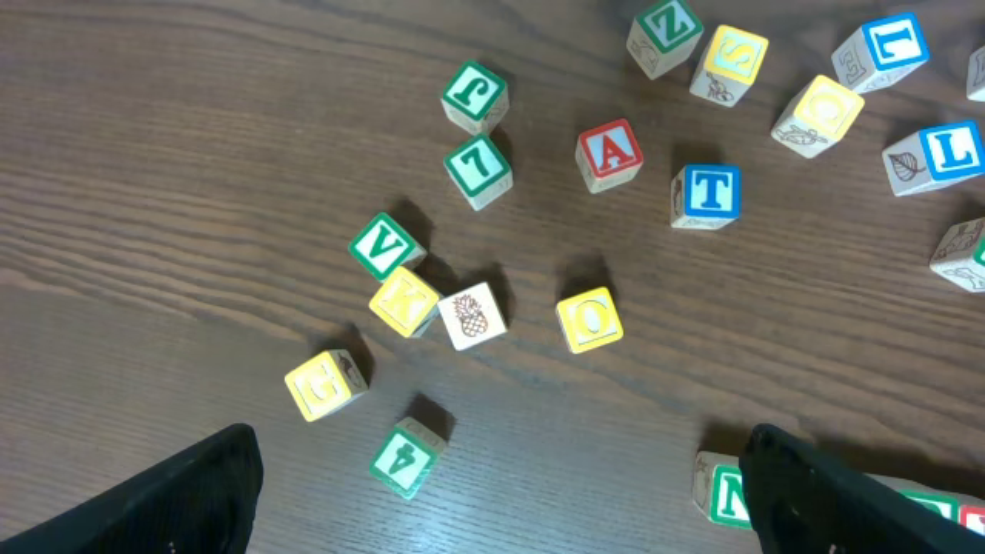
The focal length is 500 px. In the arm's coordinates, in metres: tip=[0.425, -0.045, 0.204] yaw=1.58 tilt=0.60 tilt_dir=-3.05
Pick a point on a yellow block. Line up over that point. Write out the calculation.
Yellow block: pixel (736, 46)
Spot straight below the gripper: (511, 383)
Error right in the picture ~ 0.130 m
Error up in the picture ~ 0.195 m
Picture right, in the arm's axes = (cos(yaw), sin(yaw)) = (cos(1.58), sin(1.58)) = (-0.009, 1.000)
Picture up, in the arm's axes = (-sin(yaw), cos(yaw)) = (-1.000, -0.009)
Move = error right * picture right + error up * picture up = 0.130 * (-0.009, 1.000) + 0.195 * (-1.000, -0.009) = (-0.196, 0.128) m
New position = tip + move = (0.425, -0.045) + (-0.196, 0.128) = (0.229, 0.083) m
Distance to move = sqrt((-0.196)**2 + 0.128**2) = 0.234 m
Lined up before the move (within 0.02 m)? 0.234 >= 0.02, so no
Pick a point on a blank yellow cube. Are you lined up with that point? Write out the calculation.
Blank yellow cube: pixel (327, 383)
Spot straight below the gripper: (511, 383)
Error right in the picture ~ -0.103 m
Error up in the picture ~ 0.000 m
Picture right, in the arm's axes = (cos(yaw), sin(yaw)) = (cos(1.58), sin(1.58)) = (-0.009, 1.000)
Picture up, in the arm's axes = (-sin(yaw), cos(yaw)) = (-1.000, -0.009)
Move = error right * picture right + error up * picture up = -0.103 * (-0.009, 1.000) + 0.000 * (-1.000, -0.009) = (0.001, -0.103) m
New position = tip + move = (0.425, -0.045) + (0.001, -0.103) = (0.426, -0.148) m
Distance to move = sqrt(0.001**2 + (-0.103)**2) = 0.103 m
Lined up (within 0.02 m)? 0.103 >= 0.02, so no
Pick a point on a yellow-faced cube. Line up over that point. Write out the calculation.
Yellow-faced cube: pixel (587, 313)
Spot straight below the gripper: (511, 383)
Error right in the picture ~ 0.042 m
Error up in the picture ~ 0.041 m
Picture right, in the arm's axes = (cos(yaw), sin(yaw)) = (cos(1.58), sin(1.58)) = (-0.009, 1.000)
Picture up, in the arm's axes = (-sin(yaw), cos(yaw)) = (-1.000, -0.009)
Move = error right * picture right + error up * picture up = 0.042 * (-0.009, 1.000) + 0.041 * (-1.000, -0.009) = (-0.041, 0.042) m
New position = tip + move = (0.425, -0.045) + (-0.041, 0.042) = (0.384, -0.003) m
Distance to move = sqrt((-0.041)**2 + 0.042**2) = 0.059 m
Lined up before the move (within 0.02 m)? 0.059 >= 0.02, so no
